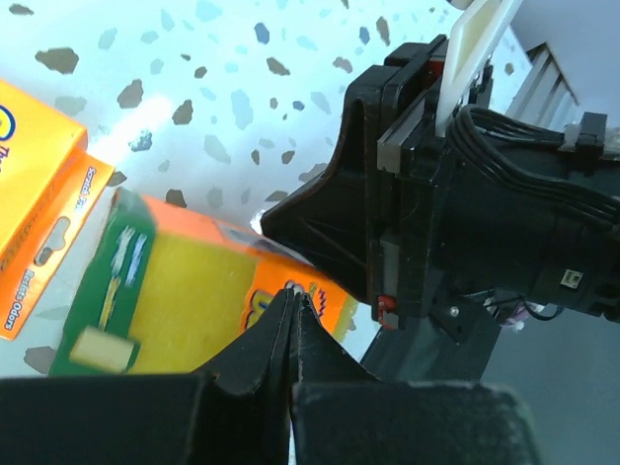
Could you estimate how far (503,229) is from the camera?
0.391 ft

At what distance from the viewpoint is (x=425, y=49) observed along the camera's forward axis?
13.7 cm

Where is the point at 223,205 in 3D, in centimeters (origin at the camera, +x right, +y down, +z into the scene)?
(-5.6, -1.7, 25.1)

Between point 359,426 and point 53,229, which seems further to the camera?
point 53,229

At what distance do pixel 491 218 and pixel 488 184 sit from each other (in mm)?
11

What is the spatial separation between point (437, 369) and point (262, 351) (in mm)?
286

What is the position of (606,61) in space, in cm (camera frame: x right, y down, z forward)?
(36.1, -20.8, 45.9)

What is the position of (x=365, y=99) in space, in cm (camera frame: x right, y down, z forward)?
(1.7, -4.0, 11.6)

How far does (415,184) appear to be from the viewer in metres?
0.111

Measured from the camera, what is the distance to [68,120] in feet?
0.572

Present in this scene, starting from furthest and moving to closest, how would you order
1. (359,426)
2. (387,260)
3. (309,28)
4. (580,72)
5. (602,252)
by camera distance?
(580,72), (309,28), (387,260), (602,252), (359,426)

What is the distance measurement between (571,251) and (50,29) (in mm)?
267

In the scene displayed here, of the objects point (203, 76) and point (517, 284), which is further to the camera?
point (203, 76)

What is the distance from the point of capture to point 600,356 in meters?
0.479

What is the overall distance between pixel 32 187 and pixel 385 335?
25.2 cm

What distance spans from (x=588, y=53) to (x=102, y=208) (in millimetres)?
561

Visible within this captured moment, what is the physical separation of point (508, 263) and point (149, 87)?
220mm

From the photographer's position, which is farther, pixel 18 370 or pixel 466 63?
pixel 18 370

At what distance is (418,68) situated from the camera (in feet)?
0.402

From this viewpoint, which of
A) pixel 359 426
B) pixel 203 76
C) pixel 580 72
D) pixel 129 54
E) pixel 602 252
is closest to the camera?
pixel 359 426

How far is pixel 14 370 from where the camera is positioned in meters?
0.189

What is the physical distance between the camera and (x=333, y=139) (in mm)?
303

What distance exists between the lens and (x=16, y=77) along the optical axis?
20.1 centimetres
